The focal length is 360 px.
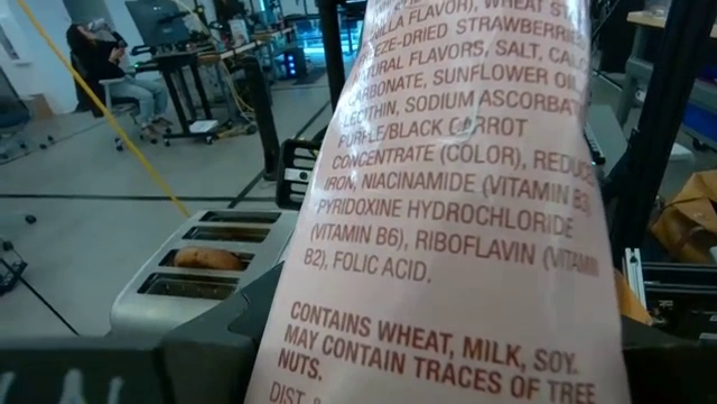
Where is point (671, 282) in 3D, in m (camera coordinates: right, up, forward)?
(0.516, -0.127, 0.596)

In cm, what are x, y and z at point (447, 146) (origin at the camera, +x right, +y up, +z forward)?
(1.4, 1.0, 5.9)

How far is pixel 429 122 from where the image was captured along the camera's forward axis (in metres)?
0.062

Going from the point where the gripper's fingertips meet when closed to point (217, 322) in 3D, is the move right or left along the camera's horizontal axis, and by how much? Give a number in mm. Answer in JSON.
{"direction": "left", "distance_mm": 39}

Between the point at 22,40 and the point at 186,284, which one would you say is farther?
the point at 22,40

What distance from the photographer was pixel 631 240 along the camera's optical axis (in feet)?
1.849

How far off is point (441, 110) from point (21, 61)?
702.4 cm

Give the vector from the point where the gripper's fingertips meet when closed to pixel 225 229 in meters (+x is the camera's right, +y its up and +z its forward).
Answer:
(-0.227, -0.019, 0.469)

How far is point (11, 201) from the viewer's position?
3627 mm

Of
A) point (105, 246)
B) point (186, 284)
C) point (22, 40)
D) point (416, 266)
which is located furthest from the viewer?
point (22, 40)

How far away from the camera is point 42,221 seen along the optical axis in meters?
3.188

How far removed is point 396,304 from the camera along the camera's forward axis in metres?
0.055

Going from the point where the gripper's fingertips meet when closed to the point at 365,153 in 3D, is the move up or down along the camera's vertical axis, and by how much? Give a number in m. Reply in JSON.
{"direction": "up", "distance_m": 0.029}

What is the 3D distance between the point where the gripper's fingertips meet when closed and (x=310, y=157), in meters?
0.210

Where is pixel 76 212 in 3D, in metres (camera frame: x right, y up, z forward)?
(-2.607, -0.066, 3.285)

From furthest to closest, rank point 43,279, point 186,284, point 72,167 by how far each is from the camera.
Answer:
point 72,167, point 43,279, point 186,284

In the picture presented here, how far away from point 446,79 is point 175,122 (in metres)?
4.718

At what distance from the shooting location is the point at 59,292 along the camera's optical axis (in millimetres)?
2297

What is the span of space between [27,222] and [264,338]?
4295 mm

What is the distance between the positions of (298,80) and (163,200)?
2.878 meters

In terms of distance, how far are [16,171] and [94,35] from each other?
2078 mm

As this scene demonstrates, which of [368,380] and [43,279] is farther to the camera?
[43,279]

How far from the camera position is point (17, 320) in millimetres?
2101

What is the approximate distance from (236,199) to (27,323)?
145.6 centimetres

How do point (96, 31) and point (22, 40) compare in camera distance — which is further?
point (22, 40)

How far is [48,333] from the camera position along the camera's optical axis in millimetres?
1972

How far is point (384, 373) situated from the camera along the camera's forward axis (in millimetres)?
54
